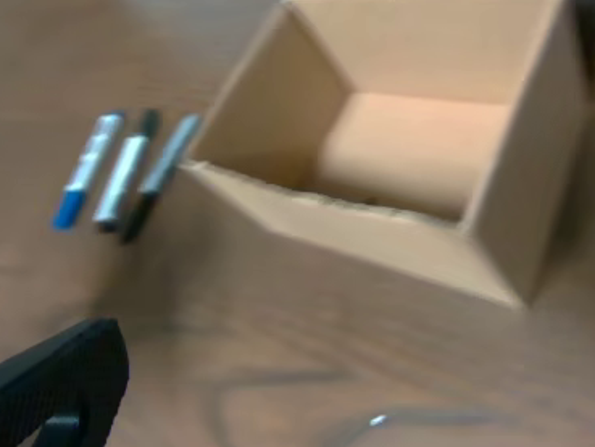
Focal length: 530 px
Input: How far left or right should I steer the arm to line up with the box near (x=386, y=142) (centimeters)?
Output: right by 1.4
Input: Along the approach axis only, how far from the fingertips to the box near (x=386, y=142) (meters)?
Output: 0.282
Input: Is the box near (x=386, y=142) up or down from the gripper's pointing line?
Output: down
